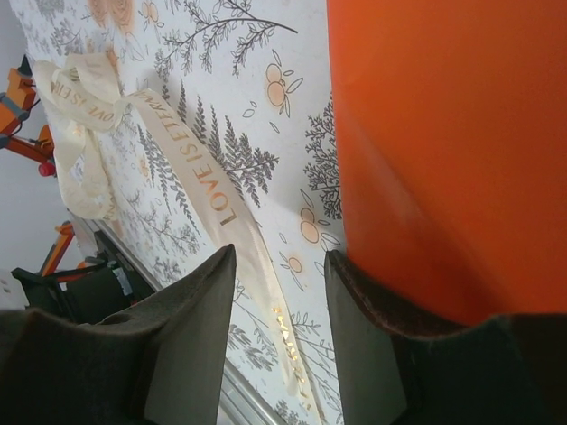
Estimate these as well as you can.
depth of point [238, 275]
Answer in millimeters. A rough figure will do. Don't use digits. one hundred ninety-eight millimetres
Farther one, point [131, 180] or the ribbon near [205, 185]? point [131, 180]
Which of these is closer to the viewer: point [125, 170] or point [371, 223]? point [371, 223]
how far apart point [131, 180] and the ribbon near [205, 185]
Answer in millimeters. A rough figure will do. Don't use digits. one hundred sixty-six millimetres
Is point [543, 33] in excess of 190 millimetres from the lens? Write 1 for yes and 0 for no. 0
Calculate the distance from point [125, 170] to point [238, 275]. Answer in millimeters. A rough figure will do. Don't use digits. one hundred eighty-eight millimetres
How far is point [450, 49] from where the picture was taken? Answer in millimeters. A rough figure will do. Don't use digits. eighty-eight millimetres
